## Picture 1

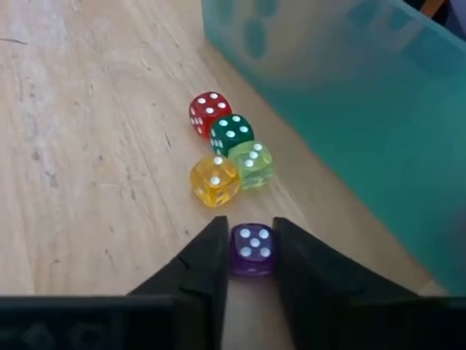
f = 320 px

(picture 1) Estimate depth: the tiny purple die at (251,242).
Its depth is about 10.1 cm.
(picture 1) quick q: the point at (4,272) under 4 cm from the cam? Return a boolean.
false
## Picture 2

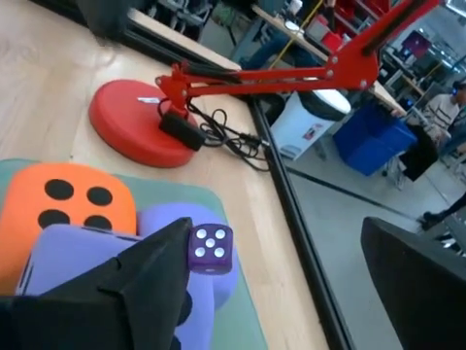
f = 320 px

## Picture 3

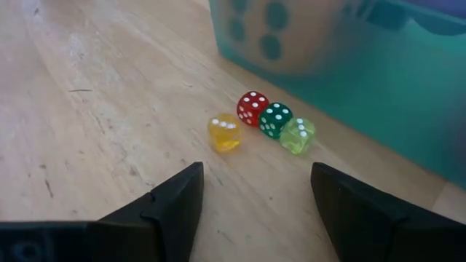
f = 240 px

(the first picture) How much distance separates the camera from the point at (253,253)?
About 9.9 cm.
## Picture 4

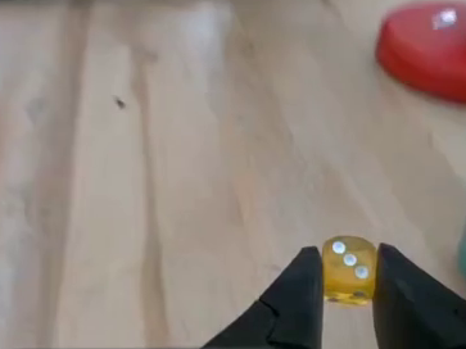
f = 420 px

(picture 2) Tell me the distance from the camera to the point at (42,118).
34.5 cm.
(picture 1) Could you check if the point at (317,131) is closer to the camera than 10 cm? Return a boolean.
false
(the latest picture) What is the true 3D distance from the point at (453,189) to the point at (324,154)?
Around 8.4 cm, point to point.
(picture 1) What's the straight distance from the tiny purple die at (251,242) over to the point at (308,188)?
Straight line: 4.4 cm.
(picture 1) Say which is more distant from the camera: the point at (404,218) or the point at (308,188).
The point at (308,188) lies farther out.
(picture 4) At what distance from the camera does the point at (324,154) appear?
I'd say 26.9 cm.
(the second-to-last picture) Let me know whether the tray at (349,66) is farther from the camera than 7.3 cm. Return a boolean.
true
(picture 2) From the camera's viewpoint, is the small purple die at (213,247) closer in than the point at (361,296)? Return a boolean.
true
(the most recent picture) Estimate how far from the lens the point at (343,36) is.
I'd estimate 38.3 cm.
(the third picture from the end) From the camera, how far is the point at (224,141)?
That's 48.9 cm.
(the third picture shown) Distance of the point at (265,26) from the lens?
The camera is 13.0 cm from the point at (265,26).
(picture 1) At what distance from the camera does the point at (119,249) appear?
Around 10.6 cm.
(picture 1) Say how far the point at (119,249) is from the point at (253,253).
Straight line: 4.6 cm.
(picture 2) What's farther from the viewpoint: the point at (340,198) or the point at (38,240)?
Probably the point at (340,198).
